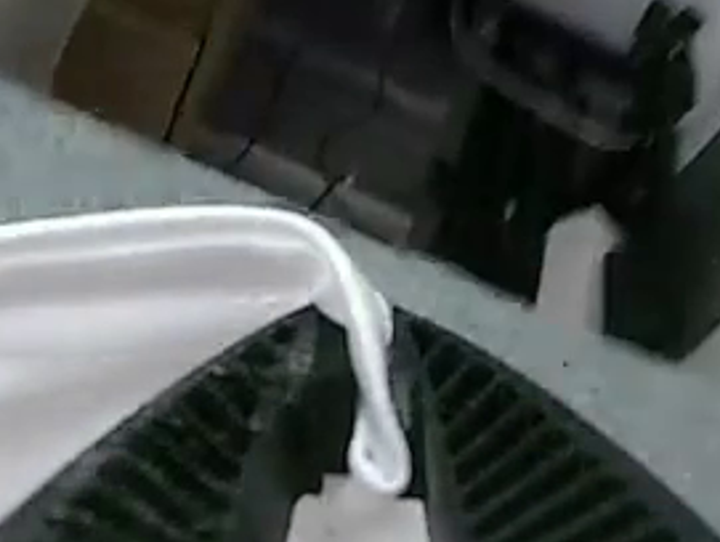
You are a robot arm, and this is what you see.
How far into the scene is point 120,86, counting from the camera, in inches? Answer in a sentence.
The depth of point 120,86 is 42.0 inches.
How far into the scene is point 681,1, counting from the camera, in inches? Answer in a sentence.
The depth of point 681,1 is 49.5 inches.
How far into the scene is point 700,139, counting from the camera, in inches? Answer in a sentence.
The depth of point 700,139 is 46.2 inches.
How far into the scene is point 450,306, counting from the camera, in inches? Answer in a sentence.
The depth of point 450,306 is 17.1 inches.
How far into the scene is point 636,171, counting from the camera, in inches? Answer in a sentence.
The depth of point 636,171 is 47.1 inches.
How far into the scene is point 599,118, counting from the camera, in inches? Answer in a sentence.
The depth of point 599,118 is 51.0 inches.
